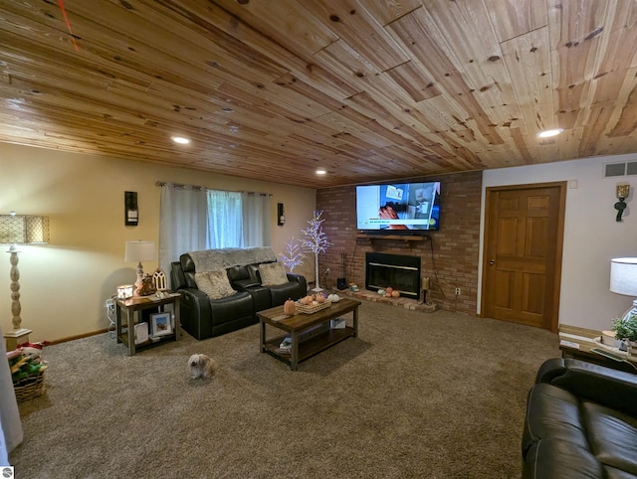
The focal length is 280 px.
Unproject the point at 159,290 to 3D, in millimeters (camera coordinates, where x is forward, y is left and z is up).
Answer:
(3492, 2005, -647)

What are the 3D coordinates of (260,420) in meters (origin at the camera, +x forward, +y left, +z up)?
(1.99, 0.42, -1.30)

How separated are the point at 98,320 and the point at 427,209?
4994 millimetres

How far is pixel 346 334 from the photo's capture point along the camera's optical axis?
3.34 meters

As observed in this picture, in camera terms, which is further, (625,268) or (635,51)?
(625,268)

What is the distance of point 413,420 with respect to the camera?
1.99 m

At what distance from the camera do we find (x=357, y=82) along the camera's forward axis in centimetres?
158

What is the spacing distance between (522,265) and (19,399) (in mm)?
5630

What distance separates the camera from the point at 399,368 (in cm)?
272

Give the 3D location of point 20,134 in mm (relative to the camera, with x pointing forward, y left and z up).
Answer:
(2607, 2811, 990)

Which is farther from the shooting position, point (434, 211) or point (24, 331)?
point (434, 211)

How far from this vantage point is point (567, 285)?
11.9 ft

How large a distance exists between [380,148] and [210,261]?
9.53 ft

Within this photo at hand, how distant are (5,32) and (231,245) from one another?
375 cm

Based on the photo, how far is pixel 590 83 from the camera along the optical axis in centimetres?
158

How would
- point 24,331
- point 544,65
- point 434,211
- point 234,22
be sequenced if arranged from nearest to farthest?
point 234,22
point 544,65
point 24,331
point 434,211

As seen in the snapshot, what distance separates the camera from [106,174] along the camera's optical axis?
3.52 meters

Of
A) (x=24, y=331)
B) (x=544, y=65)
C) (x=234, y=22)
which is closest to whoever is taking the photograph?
(x=234, y=22)

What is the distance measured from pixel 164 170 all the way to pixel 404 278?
4349 millimetres

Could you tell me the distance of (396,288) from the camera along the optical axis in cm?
524

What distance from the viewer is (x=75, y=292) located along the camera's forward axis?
132 inches

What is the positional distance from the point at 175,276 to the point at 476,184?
15.3ft

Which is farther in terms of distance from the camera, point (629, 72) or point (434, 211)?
point (434, 211)
